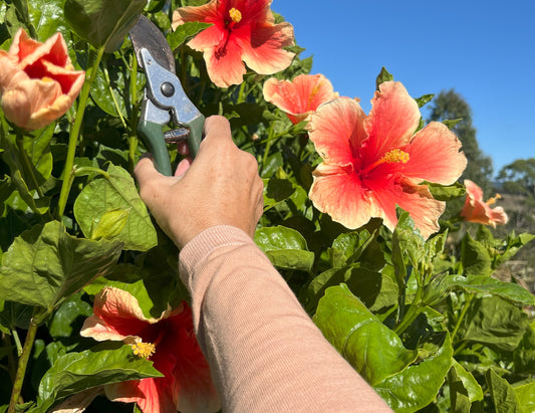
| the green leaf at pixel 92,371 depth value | 62.7 cm |
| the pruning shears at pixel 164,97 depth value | 69.5 cm |
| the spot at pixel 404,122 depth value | 78.5 cm |
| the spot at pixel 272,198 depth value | 77.5 cm |
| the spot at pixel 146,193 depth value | 64.9 cm |
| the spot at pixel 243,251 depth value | 58.9 cm |
